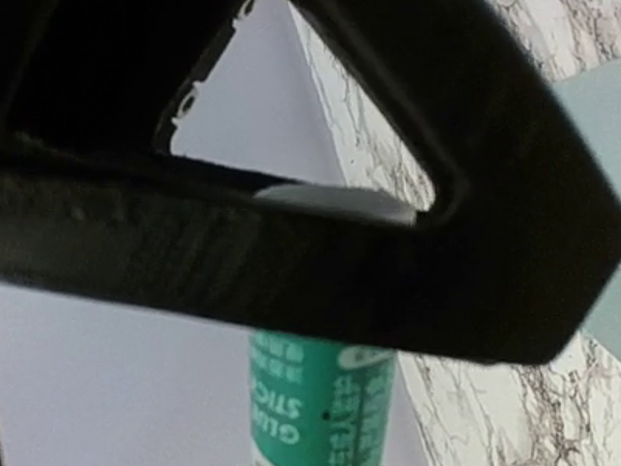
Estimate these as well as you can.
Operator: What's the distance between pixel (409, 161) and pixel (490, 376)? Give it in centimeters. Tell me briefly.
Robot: A string stretched from pixel (409, 161) to pixel (490, 376) would measure 21.1 cm.
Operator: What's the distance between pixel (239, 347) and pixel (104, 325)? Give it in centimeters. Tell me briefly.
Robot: A string stretched from pixel (239, 347) to pixel (104, 325) would measure 17.2 cm.
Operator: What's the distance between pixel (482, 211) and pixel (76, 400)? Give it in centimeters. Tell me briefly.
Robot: A string stretched from pixel (482, 211) to pixel (76, 400) would measure 67.3 cm.
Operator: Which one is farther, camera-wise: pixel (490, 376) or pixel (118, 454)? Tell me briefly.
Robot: Of pixel (490, 376) and pixel (118, 454), the one with the larger depth is pixel (118, 454).
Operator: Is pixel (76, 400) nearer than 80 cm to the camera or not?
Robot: Yes
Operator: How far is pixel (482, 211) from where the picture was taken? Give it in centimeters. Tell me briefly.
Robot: From the lens, pixel (482, 211) is about 3.8 cm away.
